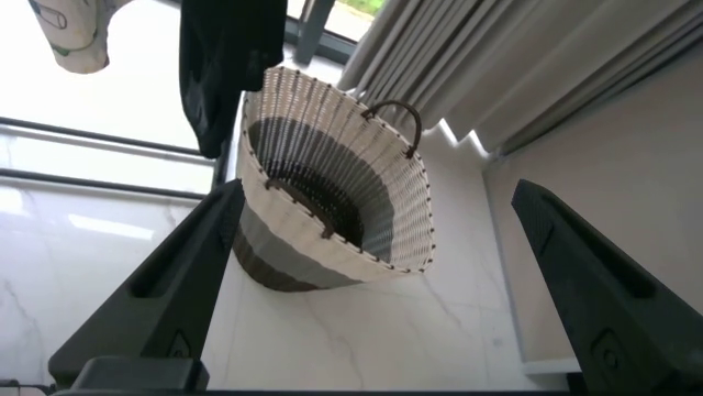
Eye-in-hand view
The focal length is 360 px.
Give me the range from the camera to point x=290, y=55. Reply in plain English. Estimated at 1.33 m.
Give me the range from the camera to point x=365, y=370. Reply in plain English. Estimated at 0.97 m.
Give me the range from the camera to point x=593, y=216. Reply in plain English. Estimated at 1.12 m.
